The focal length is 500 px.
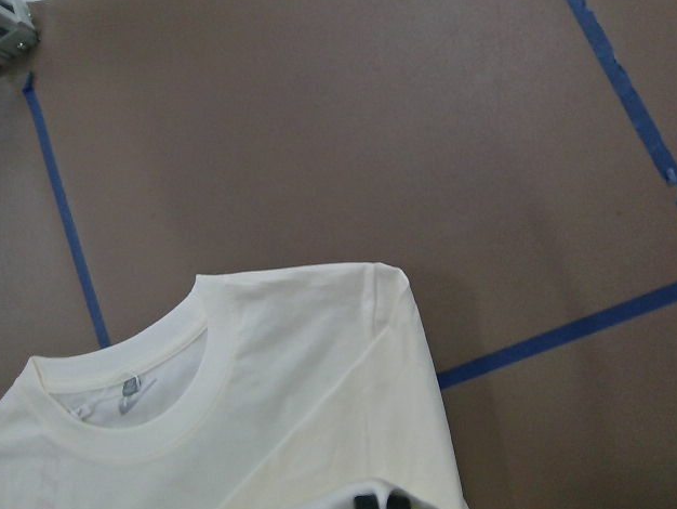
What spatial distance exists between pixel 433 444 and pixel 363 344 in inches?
2.84

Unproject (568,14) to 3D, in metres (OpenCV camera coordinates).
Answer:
(0.143, -0.149, 0.310)

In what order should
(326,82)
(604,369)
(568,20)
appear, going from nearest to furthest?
(604,369)
(568,20)
(326,82)

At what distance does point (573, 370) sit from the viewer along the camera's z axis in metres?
0.291

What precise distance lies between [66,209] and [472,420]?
1.143ft

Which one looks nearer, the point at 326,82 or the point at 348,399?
the point at 348,399

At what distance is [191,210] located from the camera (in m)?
0.375

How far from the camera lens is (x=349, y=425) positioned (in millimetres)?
319

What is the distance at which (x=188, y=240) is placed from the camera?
0.374m

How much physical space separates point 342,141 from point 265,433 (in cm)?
20.5

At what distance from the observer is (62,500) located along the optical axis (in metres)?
0.379

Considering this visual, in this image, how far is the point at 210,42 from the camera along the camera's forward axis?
384 millimetres

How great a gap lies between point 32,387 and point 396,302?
30.1cm

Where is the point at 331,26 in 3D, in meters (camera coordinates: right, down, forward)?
(-0.005, -0.162, 0.356)

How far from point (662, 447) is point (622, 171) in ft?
0.516

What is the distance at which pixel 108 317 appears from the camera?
38.7 cm

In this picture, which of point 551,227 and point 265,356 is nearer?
point 551,227

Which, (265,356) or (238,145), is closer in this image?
(265,356)

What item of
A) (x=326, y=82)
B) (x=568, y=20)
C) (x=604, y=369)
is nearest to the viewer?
(x=604, y=369)

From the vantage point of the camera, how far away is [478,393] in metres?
0.305

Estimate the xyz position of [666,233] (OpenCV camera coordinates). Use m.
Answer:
(0.187, -0.012, 0.284)

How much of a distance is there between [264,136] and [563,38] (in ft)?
0.679

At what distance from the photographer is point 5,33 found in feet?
1.334
